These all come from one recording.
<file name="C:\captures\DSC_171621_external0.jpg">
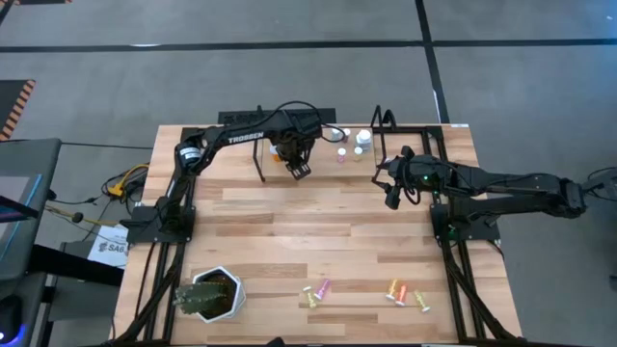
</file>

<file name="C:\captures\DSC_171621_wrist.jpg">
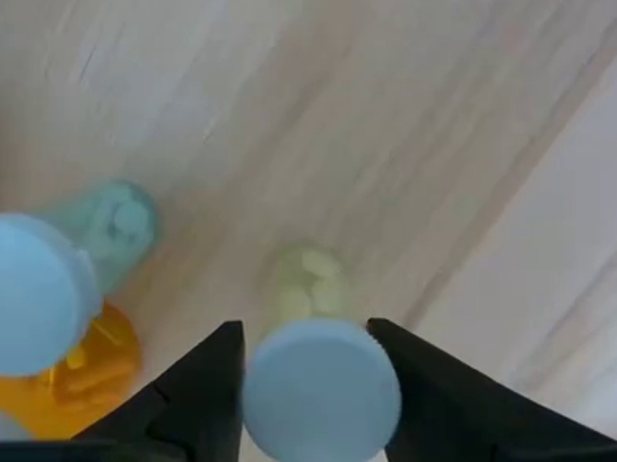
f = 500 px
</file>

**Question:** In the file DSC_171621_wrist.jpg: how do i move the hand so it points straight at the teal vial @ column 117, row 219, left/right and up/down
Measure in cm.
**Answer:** 4.5 to the left, 2.2 up

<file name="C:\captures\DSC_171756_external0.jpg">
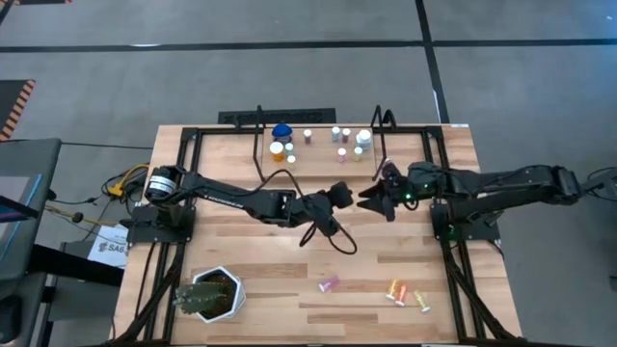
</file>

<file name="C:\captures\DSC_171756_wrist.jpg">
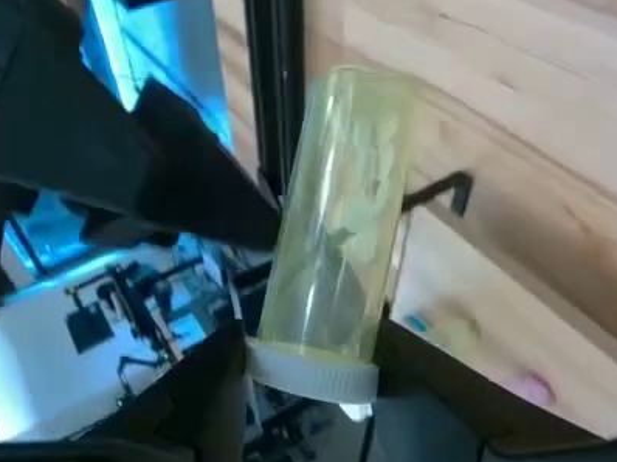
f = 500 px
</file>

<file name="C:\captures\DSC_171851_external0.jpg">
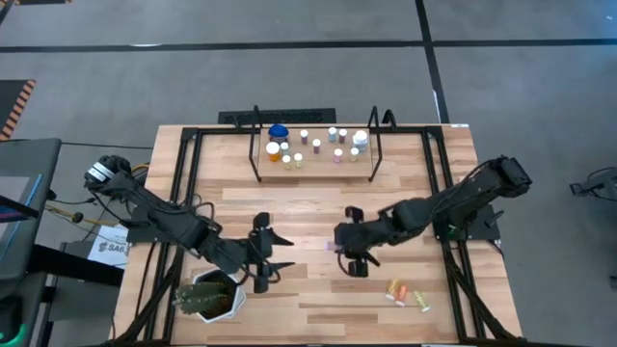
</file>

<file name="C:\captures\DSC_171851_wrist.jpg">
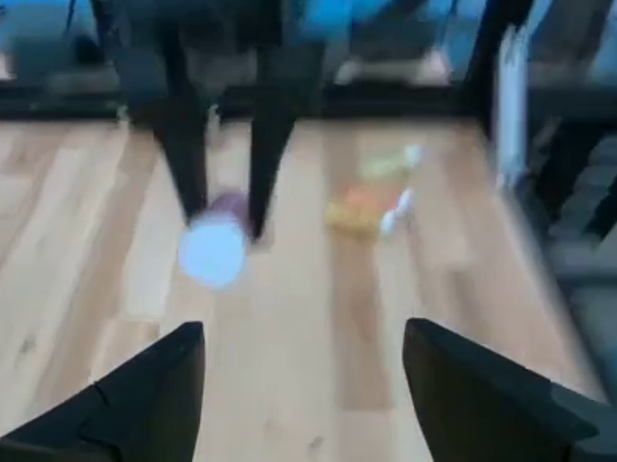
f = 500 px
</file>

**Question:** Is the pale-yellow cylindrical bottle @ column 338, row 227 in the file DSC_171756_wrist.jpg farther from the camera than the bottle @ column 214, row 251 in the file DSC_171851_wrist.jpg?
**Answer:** no

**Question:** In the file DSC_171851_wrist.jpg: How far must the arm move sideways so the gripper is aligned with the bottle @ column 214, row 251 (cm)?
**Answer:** 2.8 to the left

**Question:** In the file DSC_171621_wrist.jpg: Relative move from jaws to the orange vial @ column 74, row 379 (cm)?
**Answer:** 6.1 to the left, 2.5 down, 2.3 forward

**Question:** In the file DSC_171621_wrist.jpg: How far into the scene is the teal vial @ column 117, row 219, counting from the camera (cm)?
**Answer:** 12.3

